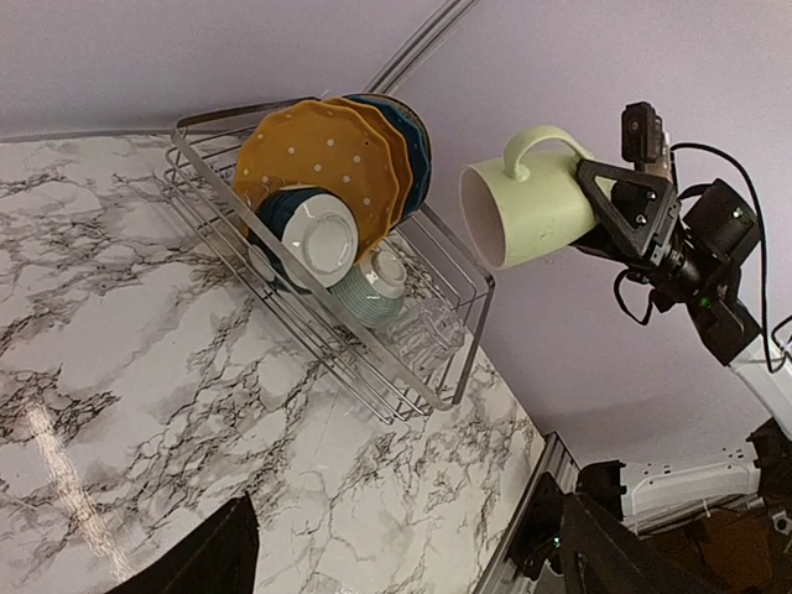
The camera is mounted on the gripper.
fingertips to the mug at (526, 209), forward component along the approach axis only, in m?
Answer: About 0.194 metres along the axis.
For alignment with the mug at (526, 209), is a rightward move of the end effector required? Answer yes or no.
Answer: yes
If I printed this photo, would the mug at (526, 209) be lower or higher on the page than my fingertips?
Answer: In the photo, the mug at (526, 209) appears higher than the fingertips.
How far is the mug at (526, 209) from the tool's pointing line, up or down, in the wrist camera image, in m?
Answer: That's 0.036 metres up, gripper frame.
